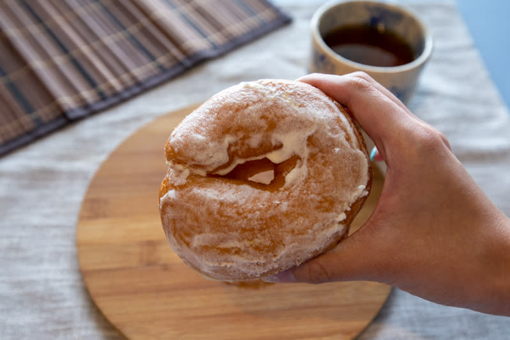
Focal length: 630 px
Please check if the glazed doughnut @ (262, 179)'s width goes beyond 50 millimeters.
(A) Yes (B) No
(A)
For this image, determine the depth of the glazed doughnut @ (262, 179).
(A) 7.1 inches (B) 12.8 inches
(B)
